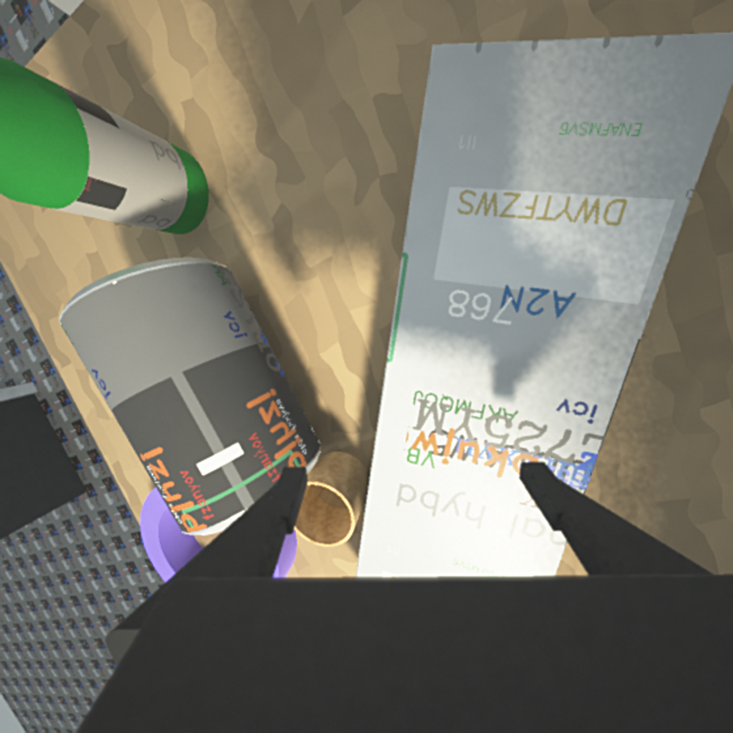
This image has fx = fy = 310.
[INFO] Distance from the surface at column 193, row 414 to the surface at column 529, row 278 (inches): 5
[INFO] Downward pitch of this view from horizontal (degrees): 70
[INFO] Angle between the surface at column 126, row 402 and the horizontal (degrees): 3
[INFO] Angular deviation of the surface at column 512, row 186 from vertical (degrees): 90
